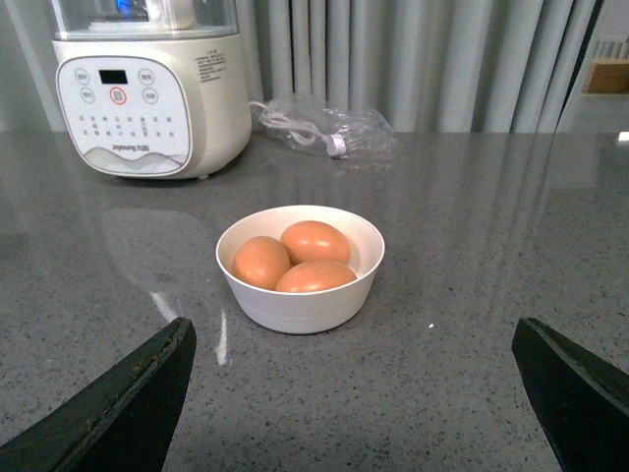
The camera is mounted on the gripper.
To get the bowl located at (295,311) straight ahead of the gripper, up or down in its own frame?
down
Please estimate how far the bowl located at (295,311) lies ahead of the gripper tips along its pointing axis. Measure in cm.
10.8 cm
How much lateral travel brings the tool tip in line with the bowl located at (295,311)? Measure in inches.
left: 0.8 in
